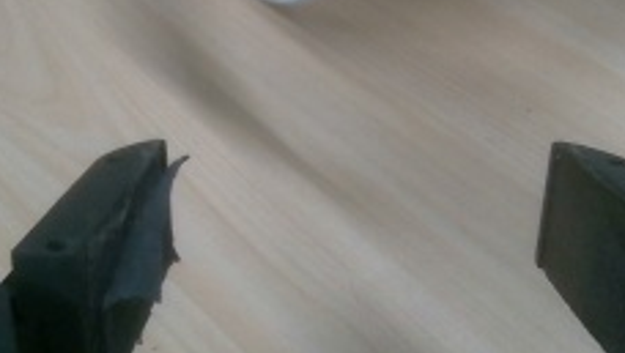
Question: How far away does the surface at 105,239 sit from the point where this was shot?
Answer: It's about 7.1 cm away.

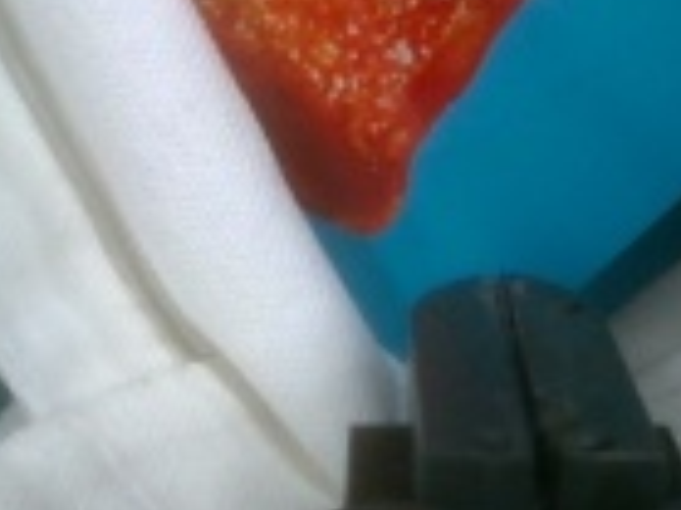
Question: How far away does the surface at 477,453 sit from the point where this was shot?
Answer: It's about 7.5 cm away.

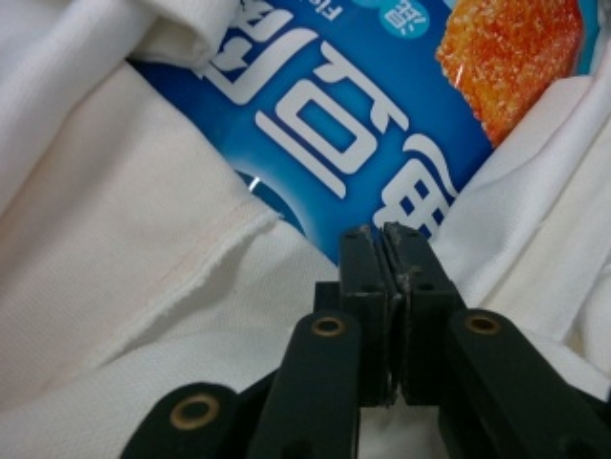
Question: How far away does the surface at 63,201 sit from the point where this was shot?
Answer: It's about 11.5 cm away.

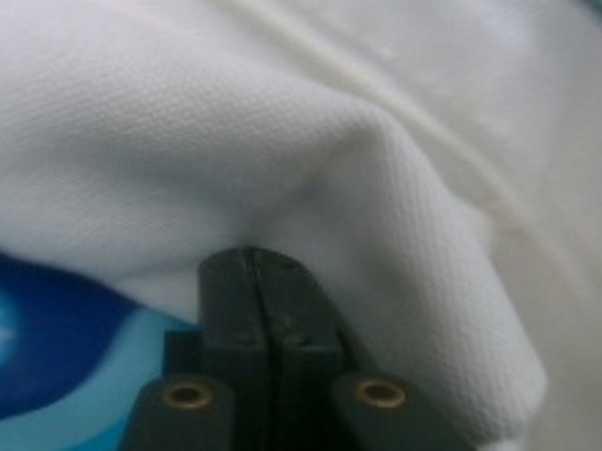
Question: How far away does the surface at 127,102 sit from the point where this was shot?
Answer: It's about 8.3 cm away.

